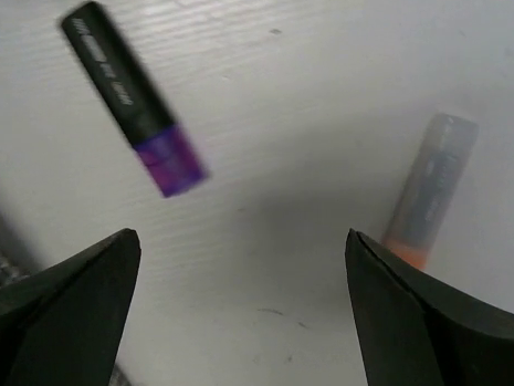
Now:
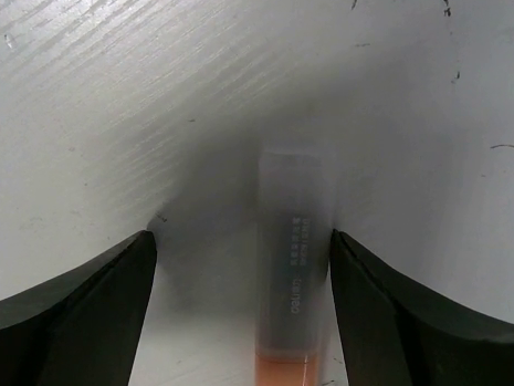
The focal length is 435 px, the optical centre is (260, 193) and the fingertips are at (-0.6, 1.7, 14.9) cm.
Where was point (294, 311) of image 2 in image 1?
[427, 219]
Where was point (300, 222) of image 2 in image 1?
[450, 160]
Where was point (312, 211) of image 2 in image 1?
[460, 156]
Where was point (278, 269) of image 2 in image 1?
[427, 187]
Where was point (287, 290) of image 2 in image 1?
[427, 203]
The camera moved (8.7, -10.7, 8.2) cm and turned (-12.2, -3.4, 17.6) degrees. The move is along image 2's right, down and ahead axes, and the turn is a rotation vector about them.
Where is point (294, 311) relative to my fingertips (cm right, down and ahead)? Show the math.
Same point in image 1: (427, 219)
Lens distortion: small
Without the rotation = (427, 219) rotated by (12.2, 3.4, -17.6) degrees = (447, 68)
Disparity in y = 68 − 311 = -243 px
Pixels from centre = 68 − 193 = -125 px
Depth = (focal length × move down − pixels from centre × move ahead) ÷ disparity = (435 × (-10.7) − (-125) × 8.2) ÷ (-243) = (-4654.5 − (-1025)) ÷ (-243) = -3629.5 ÷ (-243) = 14.9 cm
Right of the camera = (x − centre x) × depth ÷ focal length = (294 − 260) × 14.9 ÷ 435 = 1.2 cm
Down from the camera = (y − centre y) × depth ÷ focal length = (311 − 193) × 14.9 ÷ 435 = 4.0 cm
From the fingertips = (right, down, depth) − fingertips = (1.2, 4.0, 14.9) − (-0.6, 1.7, 14.9) = (1.8, 2.3, 0.0) cm
Between the fingers? maybe
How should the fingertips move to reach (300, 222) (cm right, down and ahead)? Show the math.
Same point in image 1: (450, 160)
Lens distortion: small
Without the rotation = (450, 160) rotated by (12.2, 3.4, -17.6) degrees = (457, -3)
Disparity in y = -3 − 222 = -225 px
Pixels from centre = -3 − 193 = -196 px
Depth = (focal length × move down − pixels from centre × move ahead) ÷ disparity = (435 × (-10.7) − (-196) × 8.2) ÷ (-225) = (-4654.5 − (-1607.2)) ÷ (-225) = -3047.3 ÷ (-225) = 13.5 cm
Right of the camera = (x − centre x) × depth ÷ focal length = (300 − 260) × 13.5 ÷ 435 = 1.2 cm
Down from the camera = (y − centre y) × depth ÷ focal length = (222 − 193) × 13.5 ÷ 435 = 0.9 cm
From the fingertips = (right, down, depth) − fingertips = (1.2, 0.9, 13.5) − (-0.6, 1.7, 14.9) = (1.8, -0.8, -1.4) cm
Between the fingers? maybe
